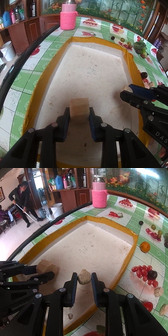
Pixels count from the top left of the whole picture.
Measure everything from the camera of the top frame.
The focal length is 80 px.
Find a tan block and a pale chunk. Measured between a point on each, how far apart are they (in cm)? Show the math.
Tan block: at (79, 110), depth ≈ 10.1 cm
Pale chunk: at (125, 88), depth ≈ 11.8 cm
Offset across the image ≈ 8.4 cm
Depth offset = 11.8 - 10.1 = 1.7 cm
Total distance = √(offset across the image² + depth offset²) = √(8.4² + 1.7²) = 8.6 cm
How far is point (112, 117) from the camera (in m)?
0.134
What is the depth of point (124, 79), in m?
0.186
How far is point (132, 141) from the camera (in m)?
0.050
